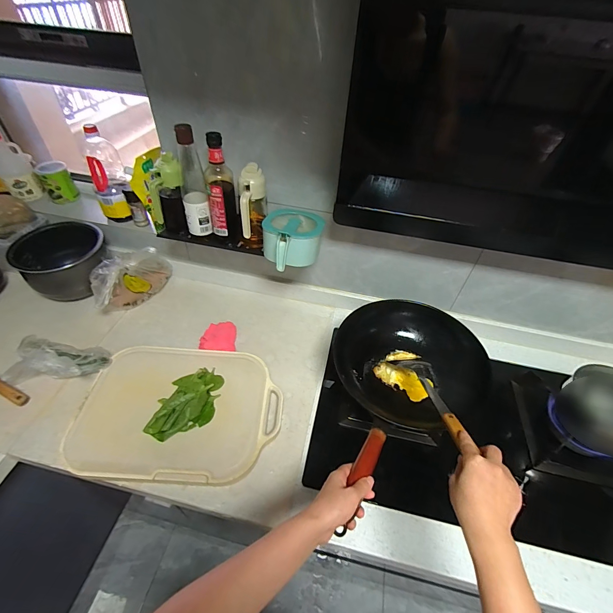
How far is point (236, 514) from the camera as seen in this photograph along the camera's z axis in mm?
611

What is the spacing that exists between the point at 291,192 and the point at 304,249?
0.502 feet

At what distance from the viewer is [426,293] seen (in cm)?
86.7

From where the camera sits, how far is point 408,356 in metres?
0.769

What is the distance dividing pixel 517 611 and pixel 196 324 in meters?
0.834

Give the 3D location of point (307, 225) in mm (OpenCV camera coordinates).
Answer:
(2, -194, 768)

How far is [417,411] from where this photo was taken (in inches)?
28.62

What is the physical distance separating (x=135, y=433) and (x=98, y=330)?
35.7 centimetres

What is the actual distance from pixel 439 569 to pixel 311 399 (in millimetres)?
389

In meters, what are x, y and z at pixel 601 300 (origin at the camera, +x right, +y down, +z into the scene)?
(0.713, -0.016, 0.779)

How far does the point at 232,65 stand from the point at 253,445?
0.765m

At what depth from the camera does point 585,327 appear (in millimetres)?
843

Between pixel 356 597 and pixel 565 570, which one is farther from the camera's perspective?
pixel 356 597

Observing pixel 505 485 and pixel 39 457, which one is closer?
pixel 505 485

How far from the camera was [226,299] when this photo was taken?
984 mm

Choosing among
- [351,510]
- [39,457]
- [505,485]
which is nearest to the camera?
[505,485]

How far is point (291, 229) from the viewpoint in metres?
0.731

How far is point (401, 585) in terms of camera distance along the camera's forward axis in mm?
1109

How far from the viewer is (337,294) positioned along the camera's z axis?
0.942 metres

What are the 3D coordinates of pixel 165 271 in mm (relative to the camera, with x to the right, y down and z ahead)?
(-427, -107, 977)

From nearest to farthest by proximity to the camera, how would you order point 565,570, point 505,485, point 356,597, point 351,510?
point 505,485 < point 351,510 < point 565,570 < point 356,597

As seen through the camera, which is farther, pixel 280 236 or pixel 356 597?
pixel 356 597

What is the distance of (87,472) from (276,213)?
0.651m
